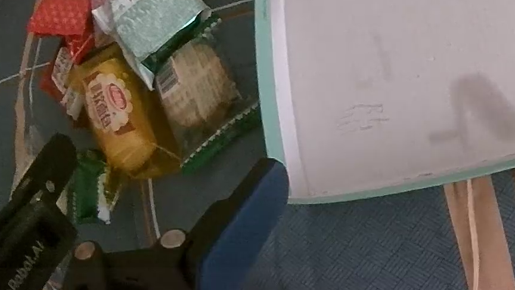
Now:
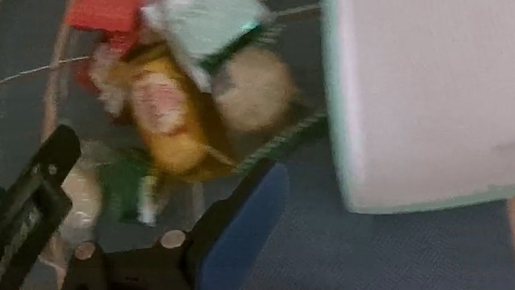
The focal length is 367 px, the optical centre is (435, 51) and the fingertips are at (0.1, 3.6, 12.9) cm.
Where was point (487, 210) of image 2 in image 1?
[420, 198]
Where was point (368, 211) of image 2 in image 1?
[304, 201]
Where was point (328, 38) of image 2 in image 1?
[261, 31]
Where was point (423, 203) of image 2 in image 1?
[357, 192]
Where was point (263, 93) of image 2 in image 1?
[202, 88]
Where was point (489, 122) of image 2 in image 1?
[422, 109]
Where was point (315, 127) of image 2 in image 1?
[250, 120]
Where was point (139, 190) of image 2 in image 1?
[97, 189]
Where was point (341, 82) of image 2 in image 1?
[273, 74]
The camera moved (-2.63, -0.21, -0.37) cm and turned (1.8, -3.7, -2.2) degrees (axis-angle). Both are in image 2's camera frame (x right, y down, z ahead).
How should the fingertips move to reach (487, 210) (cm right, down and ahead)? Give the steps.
In image 1: (420, 198)
Lens distortion: too large to triangulate
Estimated depth: about 18.4 cm
Right of the camera: about 2.8 cm
Down from the camera: about 8.6 cm
Offset = (right, down, depth) - fingertips = (2.8, 8.6, 18.4) - (0.1, 3.6, 12.9) = (2.7, 5.0, 5.5) cm
Is that point where the fingertips would close? no
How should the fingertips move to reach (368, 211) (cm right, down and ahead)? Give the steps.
In image 1: (304, 201)
Lens distortion: too large to triangulate
Estimated depth: about 16.2 cm
Right of the camera: about -3.2 cm
Down from the camera: about 7.6 cm
Offset = (right, down, depth) - fingertips = (-3.2, 7.6, 16.2) - (0.1, 3.6, 12.9) = (-3.3, 4.0, 3.3) cm
Is that point where the fingertips would close? no
